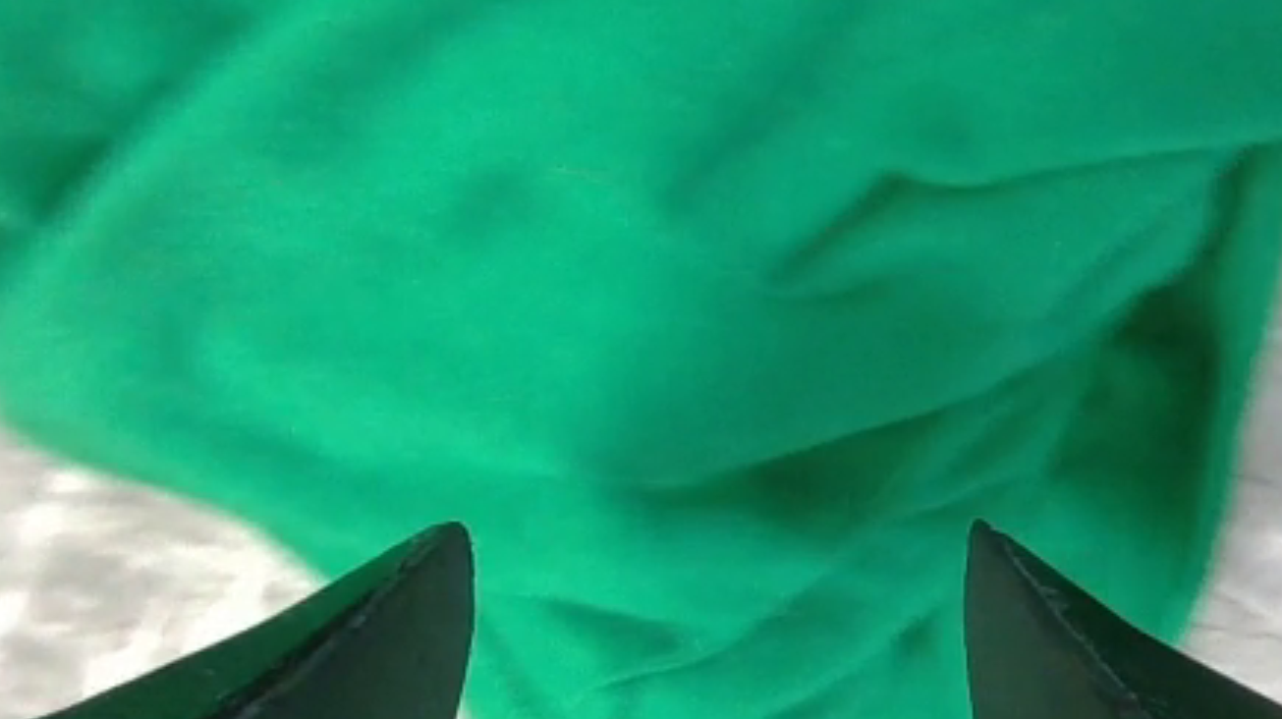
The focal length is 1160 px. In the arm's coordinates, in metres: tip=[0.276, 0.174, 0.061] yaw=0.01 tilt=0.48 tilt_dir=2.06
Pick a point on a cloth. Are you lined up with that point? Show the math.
Cloth: pixel (702, 151)
Spot straight below the gripper: (755, 470)
Offset right in the image ≈ -0.001 m
Offset up in the image ≈ 0.050 m
Image right, in the arm's axes = (cos(yaw), sin(yaw)) = (cos(0.01), sin(0.01)) = (1.000, 0.010)
Image up, in the arm's axes = (-sin(yaw), cos(yaw)) = (-0.010, 1.000)
Move = offset right * image right + offset up * image up = -0.001 * (1.000, 0.010) + 0.050 * (-0.010, 1.000) = (-0.002, 0.050) m
Target = tip + move = (0.276, 0.174) + (-0.002, 0.050) = (0.274, 0.224) m
Distance to move = sqrt((-0.002)^2 + 0.050^2) = 0.050 m
Lined up (within 0.02 m)? 0.050 >= 0.02, so no
